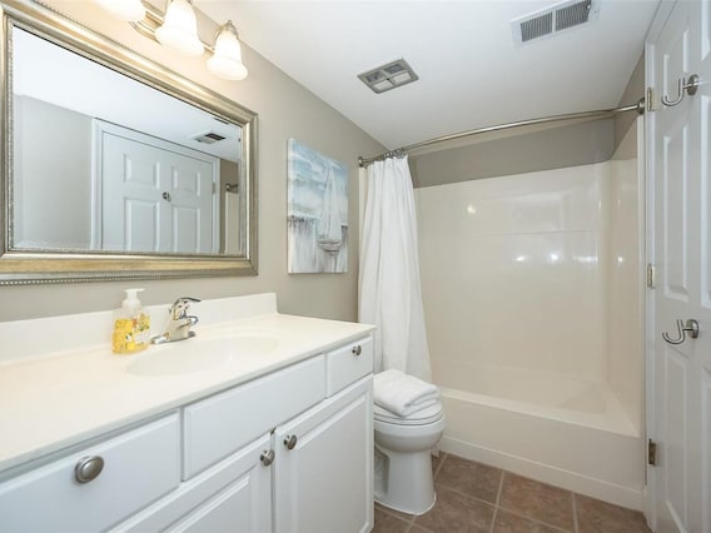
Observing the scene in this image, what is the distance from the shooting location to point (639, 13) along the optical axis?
1273 millimetres

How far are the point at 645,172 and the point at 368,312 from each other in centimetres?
153

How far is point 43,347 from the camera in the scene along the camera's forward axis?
794mm

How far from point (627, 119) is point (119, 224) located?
8.11 ft

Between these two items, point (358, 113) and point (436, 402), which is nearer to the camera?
point (436, 402)

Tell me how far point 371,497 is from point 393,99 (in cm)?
203

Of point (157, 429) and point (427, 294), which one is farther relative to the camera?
point (427, 294)

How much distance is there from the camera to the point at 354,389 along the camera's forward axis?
3.82ft

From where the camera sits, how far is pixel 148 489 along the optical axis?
56cm

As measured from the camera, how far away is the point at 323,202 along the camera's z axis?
1823 millimetres

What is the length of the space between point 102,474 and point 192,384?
19 centimetres

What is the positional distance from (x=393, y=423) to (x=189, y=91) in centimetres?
162

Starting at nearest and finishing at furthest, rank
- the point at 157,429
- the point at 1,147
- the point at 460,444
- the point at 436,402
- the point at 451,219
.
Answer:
the point at 157,429 → the point at 1,147 → the point at 436,402 → the point at 460,444 → the point at 451,219

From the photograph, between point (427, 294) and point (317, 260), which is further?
point (427, 294)

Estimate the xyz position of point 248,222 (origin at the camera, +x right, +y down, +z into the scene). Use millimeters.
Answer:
(-487, -201, 1394)

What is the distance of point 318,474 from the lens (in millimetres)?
988

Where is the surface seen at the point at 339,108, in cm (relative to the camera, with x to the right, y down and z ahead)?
(-10, -100, 197)

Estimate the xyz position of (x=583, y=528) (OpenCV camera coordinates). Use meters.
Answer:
(0.99, 1.14, 1.41)

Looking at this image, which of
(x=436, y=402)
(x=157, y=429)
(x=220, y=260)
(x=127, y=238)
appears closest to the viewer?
(x=157, y=429)

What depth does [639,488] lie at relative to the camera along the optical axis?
4.95 ft

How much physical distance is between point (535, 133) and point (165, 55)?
2.35 m

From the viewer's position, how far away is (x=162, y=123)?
1106 millimetres

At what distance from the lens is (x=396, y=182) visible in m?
2.09
